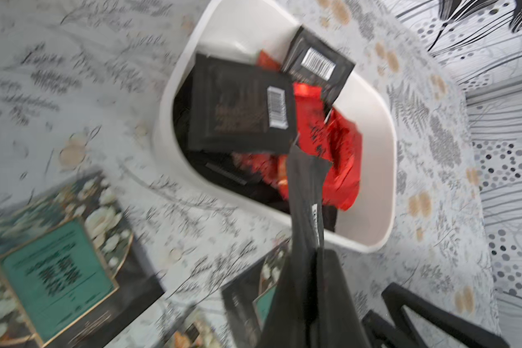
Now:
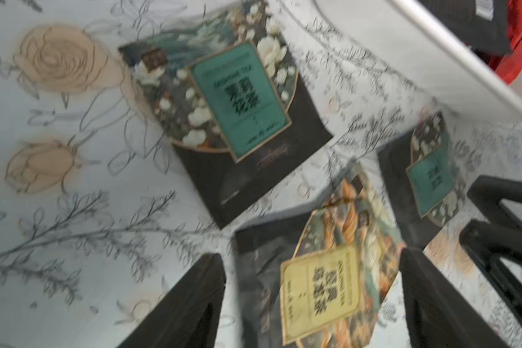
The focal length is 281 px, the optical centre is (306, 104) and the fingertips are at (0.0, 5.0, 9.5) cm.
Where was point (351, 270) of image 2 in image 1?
out of view
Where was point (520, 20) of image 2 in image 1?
[342, 163]
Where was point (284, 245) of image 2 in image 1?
out of view
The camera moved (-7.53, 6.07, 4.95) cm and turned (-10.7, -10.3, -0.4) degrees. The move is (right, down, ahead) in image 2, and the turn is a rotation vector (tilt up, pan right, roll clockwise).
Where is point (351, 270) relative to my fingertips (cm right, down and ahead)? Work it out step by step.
In image 1: out of view, so can't triangulate
Depth ~ 16.4 cm
Right of the camera ~ 2.6 cm
Down from the camera ~ 9.0 cm
From the fingertips = (right, down, depth) - fingertips = (2.6, 9.0, 16.4) - (0.0, 5.0, 9.5) = (2.6, 4.0, 6.9) cm
Is that point where the fingertips would close? no
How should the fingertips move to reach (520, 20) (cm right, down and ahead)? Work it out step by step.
In image 1: (342, 163)
Lens distortion: small
With the camera's turn undone = (342, 163) rotated by (10.7, 10.3, 0.4) degrees = (394, 111)
Disparity in x = 394 - 520 = -126 px
Pixels from centre = 394 - 306 = 88 px
Depth = (focal length * move right - pixels from centre * move ahead) / disparity = (281 * (-7.53) - 88 * 4.95) / (-126) = (-2115.93 - 435.6) / (-126) = -2551.53 / (-126) = 20.3 cm
Right of the camera ~ 15.5 cm
Down from the camera ~ -5.7 cm
From the fingertips = (right, down, depth) - fingertips = (15.5, -5.7, 20.3) - (0.0, 5.0, 9.5) = (15.5, -10.7, 10.8) cm
Is that point where the fingertips would close? no
